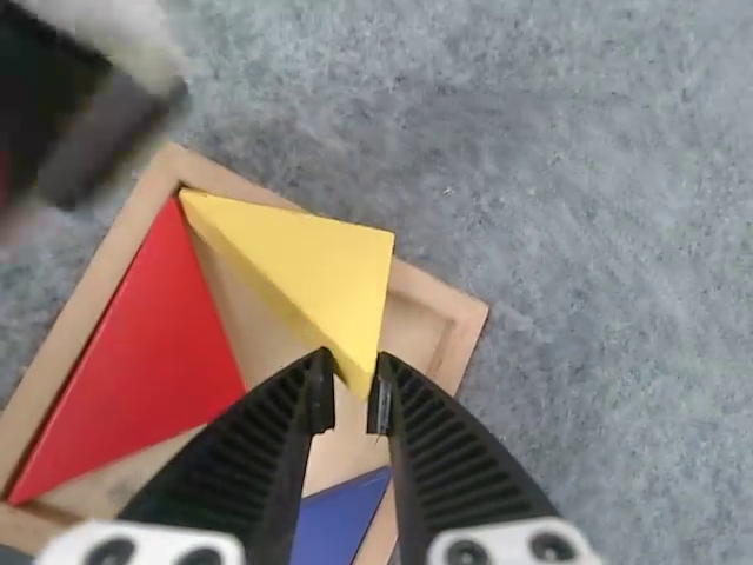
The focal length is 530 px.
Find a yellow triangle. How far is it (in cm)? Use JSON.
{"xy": [306, 265], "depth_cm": 14.0}
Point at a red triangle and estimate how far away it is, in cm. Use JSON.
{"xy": [141, 341], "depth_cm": 15.6}
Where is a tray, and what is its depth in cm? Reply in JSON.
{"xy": [453, 324], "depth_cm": 18.5}
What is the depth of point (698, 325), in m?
0.221
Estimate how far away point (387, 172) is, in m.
0.190
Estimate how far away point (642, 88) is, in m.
0.223
